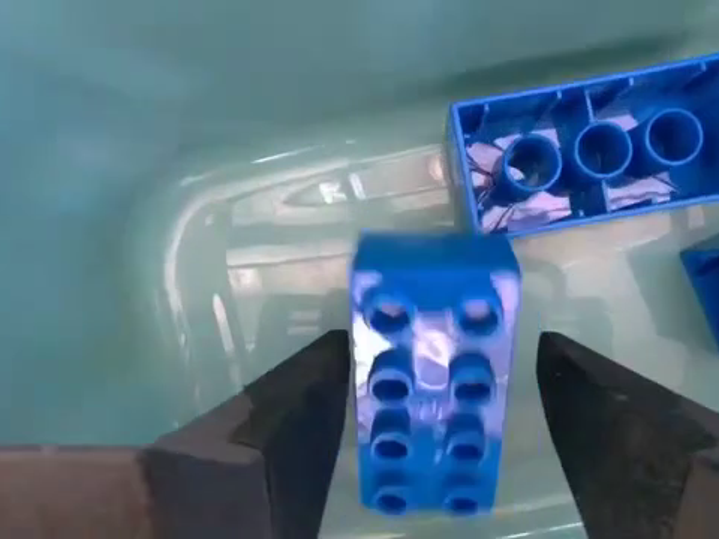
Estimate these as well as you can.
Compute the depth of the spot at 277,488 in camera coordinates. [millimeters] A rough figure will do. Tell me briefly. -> Estimated at 69 millimetres.
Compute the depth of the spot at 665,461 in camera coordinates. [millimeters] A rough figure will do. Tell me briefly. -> Estimated at 60 millimetres.
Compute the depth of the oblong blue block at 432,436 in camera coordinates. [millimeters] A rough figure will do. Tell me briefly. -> Estimated at 92 millimetres.
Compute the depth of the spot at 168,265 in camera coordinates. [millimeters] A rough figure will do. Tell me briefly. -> Estimated at 144 millimetres.
